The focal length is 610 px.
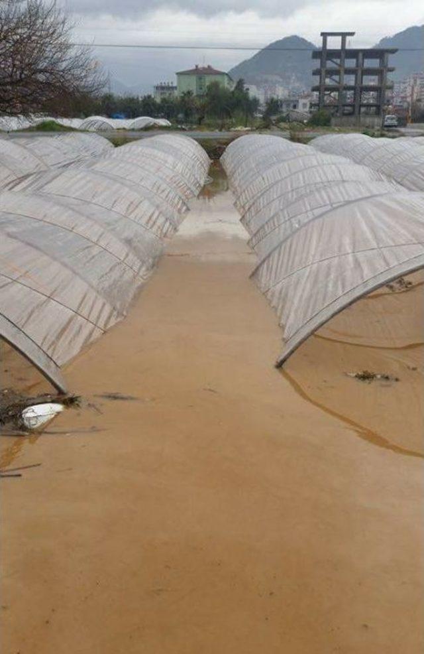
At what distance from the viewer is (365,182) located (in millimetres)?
13336

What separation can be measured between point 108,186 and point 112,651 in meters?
11.4

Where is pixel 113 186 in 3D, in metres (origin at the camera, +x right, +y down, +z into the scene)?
(-2.26, -3.24, 14.03)

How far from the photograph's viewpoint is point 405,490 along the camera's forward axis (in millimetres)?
5426

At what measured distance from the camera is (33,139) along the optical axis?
23.6m

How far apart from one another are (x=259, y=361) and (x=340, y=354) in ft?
3.71

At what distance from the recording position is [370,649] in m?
3.92

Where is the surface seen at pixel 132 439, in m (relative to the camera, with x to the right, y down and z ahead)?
(-0.79, 1.12, 6.07)

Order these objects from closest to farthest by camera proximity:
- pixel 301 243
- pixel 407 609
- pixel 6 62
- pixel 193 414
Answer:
pixel 407 609 < pixel 193 414 < pixel 301 243 < pixel 6 62

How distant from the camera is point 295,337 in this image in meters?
7.66

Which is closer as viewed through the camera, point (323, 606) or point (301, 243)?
point (323, 606)

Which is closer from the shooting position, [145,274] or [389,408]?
[389,408]

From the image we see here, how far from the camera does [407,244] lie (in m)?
7.95

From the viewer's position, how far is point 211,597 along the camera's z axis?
4.26 metres

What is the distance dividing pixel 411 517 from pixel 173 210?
12.9 metres

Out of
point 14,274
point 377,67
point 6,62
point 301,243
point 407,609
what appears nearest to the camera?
point 407,609

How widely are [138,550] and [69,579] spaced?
0.54 m

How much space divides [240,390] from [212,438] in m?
1.16

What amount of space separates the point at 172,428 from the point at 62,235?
4.99 m

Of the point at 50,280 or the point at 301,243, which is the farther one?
the point at 301,243

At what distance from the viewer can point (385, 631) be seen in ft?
13.3

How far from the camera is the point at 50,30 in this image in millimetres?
15766

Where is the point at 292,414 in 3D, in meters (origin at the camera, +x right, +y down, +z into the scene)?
(0.88, 0.96, 6.68)
